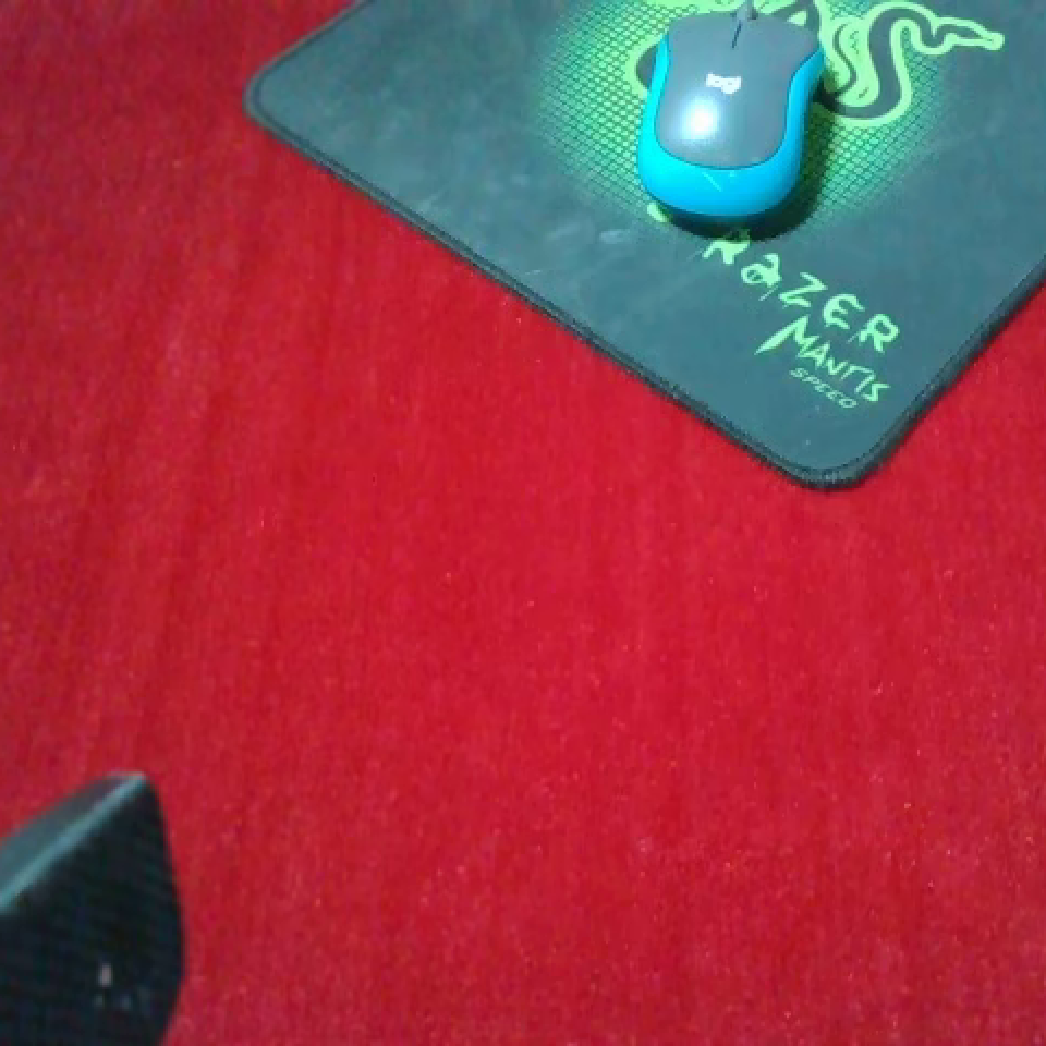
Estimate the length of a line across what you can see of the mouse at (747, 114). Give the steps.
True size ≈ 5.2 cm
Edges: (649, 91), (804, 128)
Size in pixels = sqrt((804 - 649)^2 + (128 - 91)^2) = 159 px
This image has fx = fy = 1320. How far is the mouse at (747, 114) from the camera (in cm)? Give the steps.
Depth = focal length * true size / size in pixels = 1320 * 5.2 / 159 = 43.2 cm
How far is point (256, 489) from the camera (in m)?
0.400
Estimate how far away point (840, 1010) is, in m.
0.325
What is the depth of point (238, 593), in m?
0.382
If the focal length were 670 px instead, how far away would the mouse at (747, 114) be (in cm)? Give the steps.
Depth = focal length * true size / size in pixels = 670 * 5.2 / 159 = 21.9 cm
